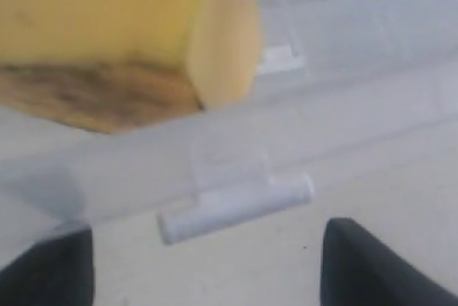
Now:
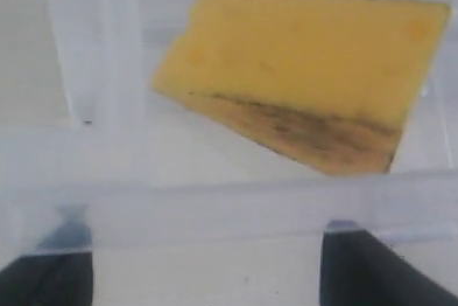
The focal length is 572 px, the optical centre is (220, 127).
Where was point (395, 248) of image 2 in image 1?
[298, 238]
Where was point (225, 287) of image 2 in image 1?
out of view
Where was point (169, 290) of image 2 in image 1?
out of view
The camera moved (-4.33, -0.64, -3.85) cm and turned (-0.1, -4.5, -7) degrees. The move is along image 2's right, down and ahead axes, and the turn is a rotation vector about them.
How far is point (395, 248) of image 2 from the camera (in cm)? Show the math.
Same point in image 1: (298, 238)
Lens distortion: small
Without the rotation = (298, 238) rotated by (0.1, 4.5, 7) degrees = (330, 250)
Parallax in x = 330 - 395 = -65 px
Pixels from centre = 330 - 220 = 110 px
Depth = (focal length · move right - pixels from centre · move ahead) / parallax = (572 · (-4.33) - 110 · (-3.85)) / (-65) = (-2476.76 - (-423.5)) / (-65) = -2053.26 / (-65) = 31.6 cm
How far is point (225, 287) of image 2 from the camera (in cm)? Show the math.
Same point in image 1: out of view, so can't triangulate
Depth by eye ≈ 29.8 cm
